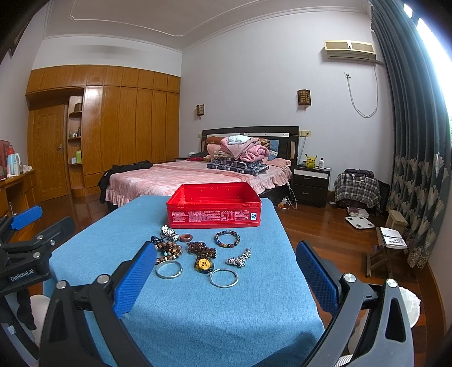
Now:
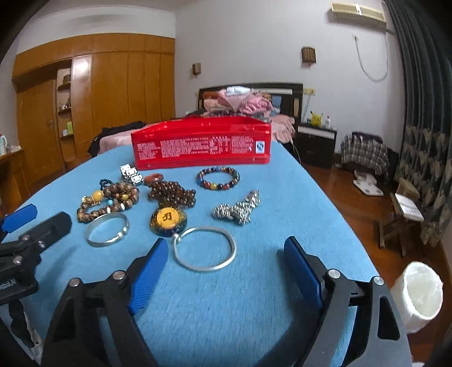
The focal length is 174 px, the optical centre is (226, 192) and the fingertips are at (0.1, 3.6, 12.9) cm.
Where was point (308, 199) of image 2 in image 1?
[279, 253]
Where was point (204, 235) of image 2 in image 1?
[223, 272]
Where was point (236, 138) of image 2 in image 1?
[238, 211]
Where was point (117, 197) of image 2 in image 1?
[170, 251]
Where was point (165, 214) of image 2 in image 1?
[203, 262]
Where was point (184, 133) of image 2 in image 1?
[204, 207]
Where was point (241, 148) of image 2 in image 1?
[241, 217]
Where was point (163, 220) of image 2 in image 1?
[202, 265]
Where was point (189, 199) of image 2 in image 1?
[213, 254]
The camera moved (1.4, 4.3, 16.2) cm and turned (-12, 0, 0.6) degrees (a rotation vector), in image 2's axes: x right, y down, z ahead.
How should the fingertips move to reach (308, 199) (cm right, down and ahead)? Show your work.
In image 1: (279, 253)
Lens distortion: small
With the camera's turn undone = (279, 253) rotated by (12, 0, -0.6) degrees = (277, 214)
Disparity in x = 277 - 308 = -31 px
Pixels from centre = 277 - 226 = 51 px
Depth = (focal length * move right - pixels from centre * move ahead) / disparity = (174 * 1.4 - 51 * 16.2) / (-31) = (243.6 - 826.2) / (-31) = -582.6 / (-31) = 18.8 cm
Right of the camera ~ 9.7 cm
Down from the camera ~ 0.8 cm
Offset = (right, down, depth) - fingertips = (9.7, 0.8, 18.8) - (0.1, 3.6, 12.9) = (9.6, -2.8, 5.9) cm
Between the fingers? no
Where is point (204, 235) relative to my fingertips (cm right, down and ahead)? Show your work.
In image 1: (223, 272)
Lens distortion: small
With the camera's turn undone = (223, 272) rotated by (12, 0, -0.6) degrees = (224, 231)
Disparity in x = 224 - 204 = 20 px
Pixels from centre = 224 - 226 = -2 px
Depth = (focal length * move right - pixels from centre * move ahead) / disparity = (174 * 1.4 - (-2) * 16.2) / 20 = (243.6 - (-32.4)) / 20 = 276 / 20 = 13.8 cm
Right of the camera = (x - centre x) * depth / focal length = (204 - 226) * 13.8 / 174 = -1.7 cm
Down from the camera = (y - centre y) * depth / focal length = (235 - 192) * 13.8 / 174 = 3.4 cm
Offset = (right, down, depth) - fingertips = (-1.7, 3.4, 13.8) - (0.1, 3.6, 12.9) = (-1.8, -0.2, 0.9) cm
Between the fingers? maybe
